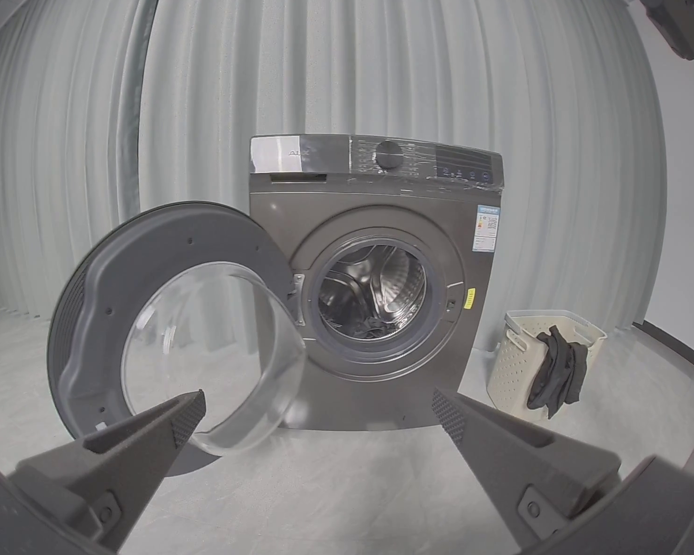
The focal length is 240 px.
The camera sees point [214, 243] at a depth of 306 mm.
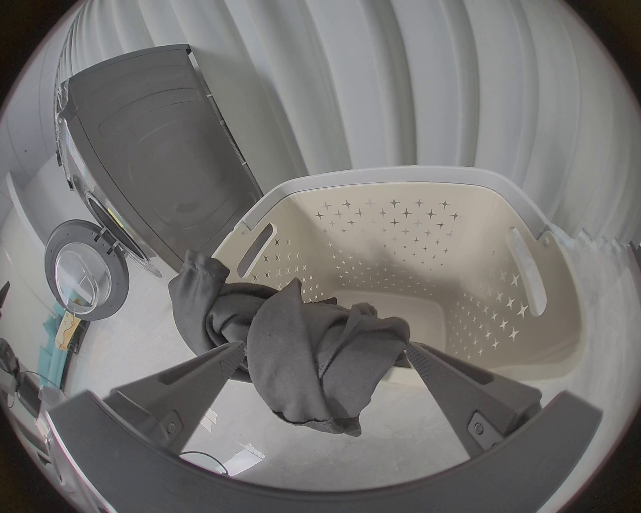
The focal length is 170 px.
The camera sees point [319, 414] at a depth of 96 mm.
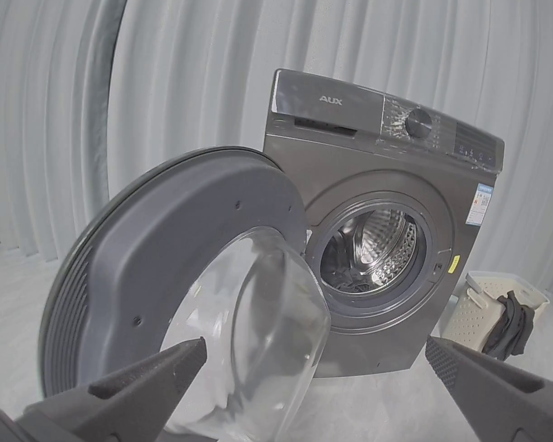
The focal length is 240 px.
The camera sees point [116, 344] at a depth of 131 mm.
